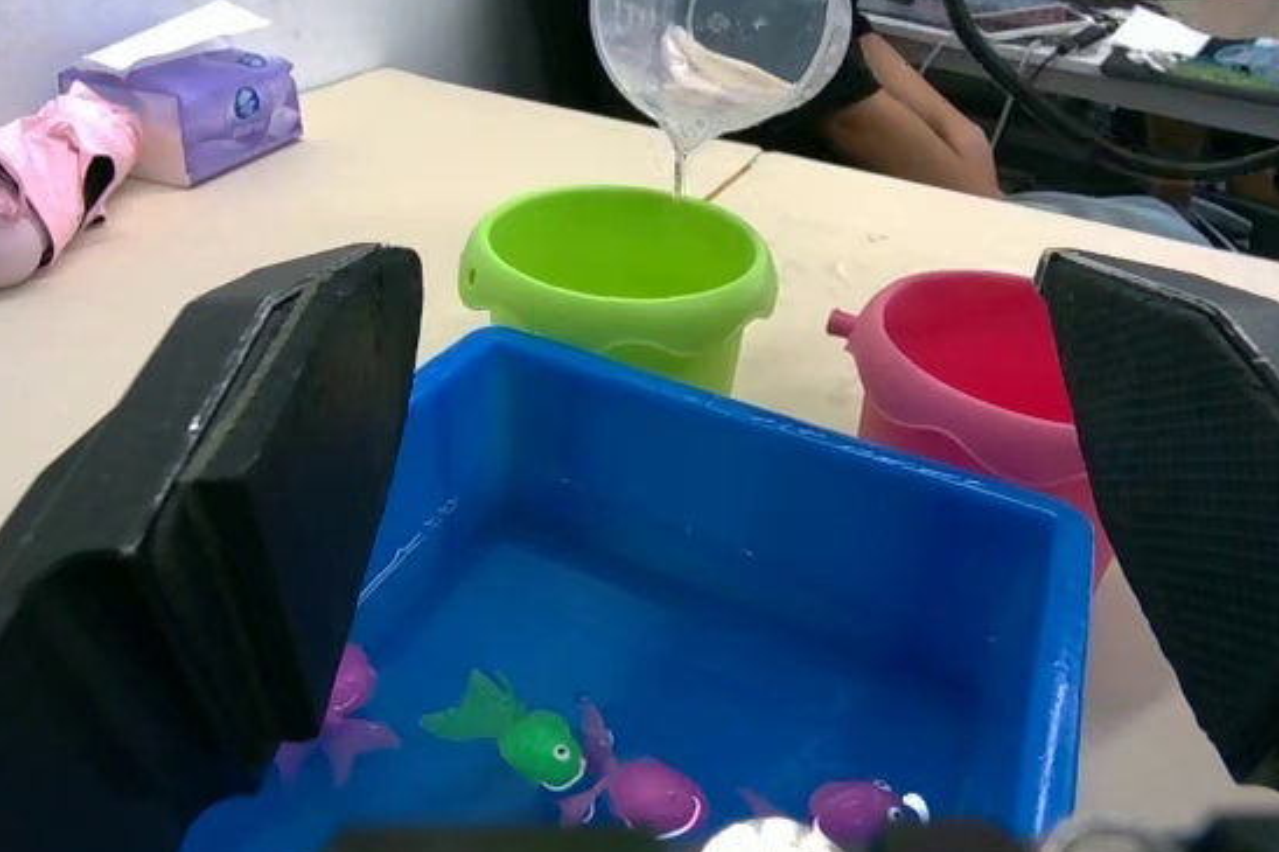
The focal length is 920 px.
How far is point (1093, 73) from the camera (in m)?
1.080
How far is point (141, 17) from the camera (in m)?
0.655
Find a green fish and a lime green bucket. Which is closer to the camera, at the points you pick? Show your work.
Green fish: at (535, 743), depth ≈ 23.6 cm
Lime green bucket: at (692, 267), depth ≈ 37.4 cm
Compare the depths: 23.6 < 37.4
Closer: green fish
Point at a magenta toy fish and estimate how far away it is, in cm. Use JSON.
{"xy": [348, 738], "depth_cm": 23.2}
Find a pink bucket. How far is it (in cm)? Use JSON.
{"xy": [1007, 428], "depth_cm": 26.1}
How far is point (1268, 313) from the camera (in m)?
0.073
